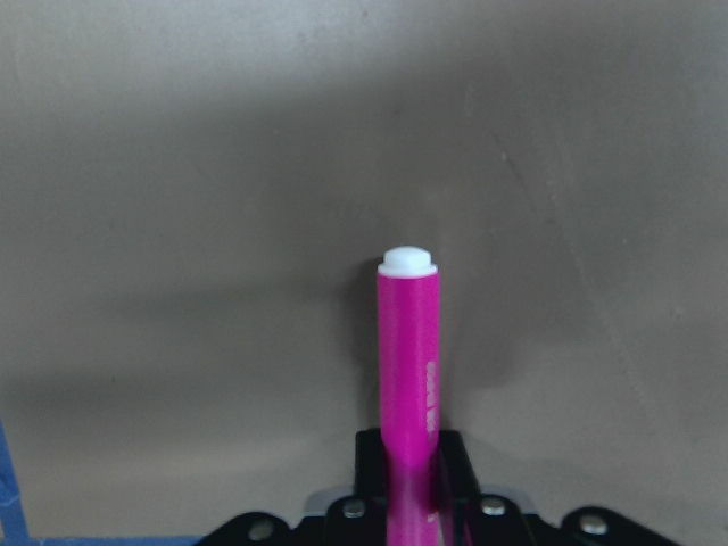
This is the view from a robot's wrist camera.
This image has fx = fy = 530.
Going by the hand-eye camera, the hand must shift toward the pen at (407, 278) up.
